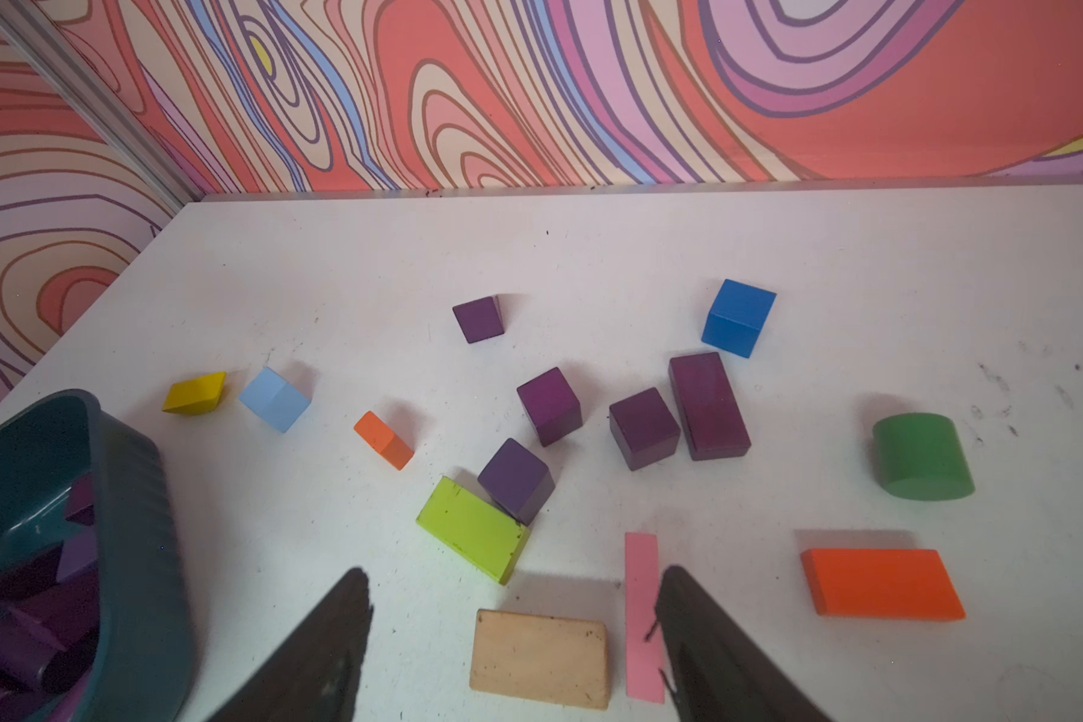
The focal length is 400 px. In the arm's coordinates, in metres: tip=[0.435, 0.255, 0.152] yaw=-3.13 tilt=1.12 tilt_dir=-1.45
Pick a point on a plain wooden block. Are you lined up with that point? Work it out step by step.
Plain wooden block: at (542, 660)
Going straight down, the gripper lands at: (564, 637)
Error right in the image ≈ -0.010 m
Error up in the image ≈ -0.008 m
Image right, in the arm's axes = (cos(yaw), sin(yaw)) = (cos(-3.13), sin(-3.13)) = (-1.000, -0.012)
Image up, in the arm's axes = (-sin(yaw), cos(yaw)) = (0.012, -1.000)
Move = error right * image right + error up * image up = -0.010 * (-1.000, -0.012) + (-0.008) * (0.012, -1.000) = (0.010, 0.008) m
New position = tip + move = (0.435, 0.255) + (0.010, 0.008) = (0.445, 0.263) m
Distance to move = sqrt(0.010^2 + 0.008^2) = 0.013 m
Lined up (within 0.02 m)? 0.013 < 0.02, so yes
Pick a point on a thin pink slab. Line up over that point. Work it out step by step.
Thin pink slab: at (641, 612)
Going straight down, the gripper lands at: (564, 637)
Error right in the image ≈ 0.035 m
Error up in the image ≈ 0.009 m
Image right, in the arm's axes = (cos(yaw), sin(yaw)) = (cos(-3.13), sin(-3.13)) = (-1.000, -0.012)
Image up, in the arm's axes = (-sin(yaw), cos(yaw)) = (0.012, -1.000)
Move = error right * image right + error up * image up = 0.035 * (-1.000, -0.012) + 0.009 * (0.012, -1.000) = (-0.035, -0.009) m
New position = tip + move = (0.435, 0.255) + (-0.035, -0.009) = (0.400, 0.246) m
Distance to move = sqrt((-0.035)^2 + (-0.009)^2) = 0.036 m
Lined up before the move (within 0.02 m)? 0.036 >= 0.02, so no
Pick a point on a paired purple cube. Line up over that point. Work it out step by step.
Paired purple cube: at (644, 428)
Going straight down, the gripper lands at: (564, 637)
Error right in the image ≈ 0.051 m
Error up in the image ≈ 0.091 m
Image right, in the arm's axes = (cos(yaw), sin(yaw)) = (cos(-3.13), sin(-3.13)) = (-1.000, -0.012)
Image up, in the arm's axes = (-sin(yaw), cos(yaw)) = (0.012, -1.000)
Move = error right * image right + error up * image up = 0.051 * (-1.000, -0.012) + 0.091 * (0.012, -1.000) = (-0.050, -0.092) m
New position = tip + move = (0.435, 0.255) + (-0.050, -0.092) = (0.385, 0.163) m
Distance to move = sqrt((-0.050)^2 + (-0.092)^2) = 0.105 m
Lined up before the move (within 0.02 m)? 0.105 >= 0.02, so no
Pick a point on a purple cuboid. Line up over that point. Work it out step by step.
Purple cuboid: at (707, 407)
Going straight down, the gripper lands at: (564, 637)
Error right in the image ≈ 0.090 m
Error up in the image ≈ 0.106 m
Image right, in the arm's axes = (cos(yaw), sin(yaw)) = (cos(-3.13), sin(-3.13)) = (-1.000, -0.012)
Image up, in the arm's axes = (-sin(yaw), cos(yaw)) = (0.012, -1.000)
Move = error right * image right + error up * image up = 0.090 * (-1.000, -0.012) + 0.106 * (0.012, -1.000) = (-0.089, -0.107) m
New position = tip + move = (0.435, 0.255) + (-0.089, -0.107) = (0.346, 0.148) m
Distance to move = sqrt((-0.089)^2 + (-0.107)^2) = 0.139 m
Lined up before the move (within 0.02 m)? 0.139 >= 0.02, so no
